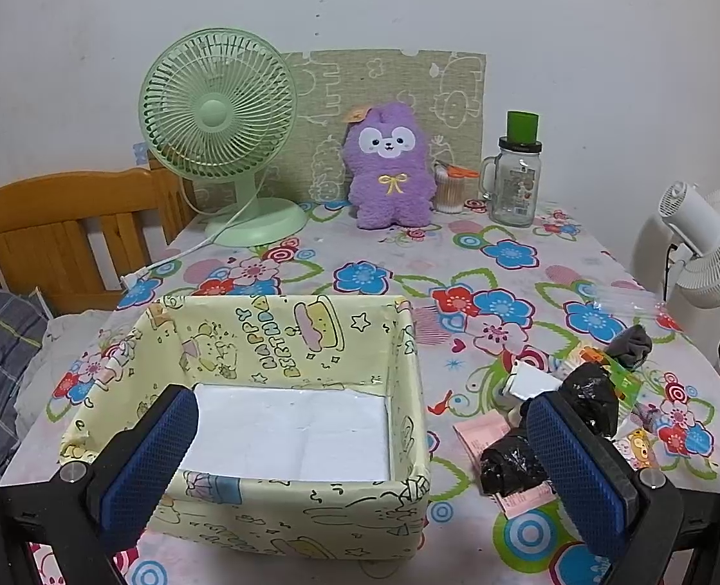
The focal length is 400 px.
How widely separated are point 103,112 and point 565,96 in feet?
3.001

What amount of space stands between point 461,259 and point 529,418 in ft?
1.437

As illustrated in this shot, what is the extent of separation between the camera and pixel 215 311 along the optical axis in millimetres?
281

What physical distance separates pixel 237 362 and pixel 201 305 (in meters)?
0.055

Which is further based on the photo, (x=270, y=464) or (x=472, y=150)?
(x=472, y=150)

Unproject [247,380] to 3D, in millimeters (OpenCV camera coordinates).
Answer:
(-92, 73, 310)

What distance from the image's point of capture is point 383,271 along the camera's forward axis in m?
0.504

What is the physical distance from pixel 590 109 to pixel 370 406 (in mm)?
718

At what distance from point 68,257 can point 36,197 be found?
0.543 feet

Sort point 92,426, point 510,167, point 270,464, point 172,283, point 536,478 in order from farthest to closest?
1. point 510,167
2. point 172,283
3. point 270,464
4. point 536,478
5. point 92,426

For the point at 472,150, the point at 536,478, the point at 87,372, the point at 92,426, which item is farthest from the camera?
the point at 472,150

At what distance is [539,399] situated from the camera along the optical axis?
9.9 centimetres

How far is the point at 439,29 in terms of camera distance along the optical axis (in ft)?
1.867

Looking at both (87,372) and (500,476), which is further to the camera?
(87,372)

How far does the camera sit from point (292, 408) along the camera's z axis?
0.302 meters

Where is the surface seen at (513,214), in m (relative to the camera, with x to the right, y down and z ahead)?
(0.250, -0.125, 0.604)

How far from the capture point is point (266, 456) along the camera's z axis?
265mm

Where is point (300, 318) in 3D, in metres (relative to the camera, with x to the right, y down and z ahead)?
(-0.043, 0.019, 0.282)

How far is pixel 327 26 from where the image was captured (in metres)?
0.567

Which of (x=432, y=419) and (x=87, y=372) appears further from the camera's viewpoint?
(x=87, y=372)

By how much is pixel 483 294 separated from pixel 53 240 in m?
0.910

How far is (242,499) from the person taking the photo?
0.507ft

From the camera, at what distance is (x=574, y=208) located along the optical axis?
742mm
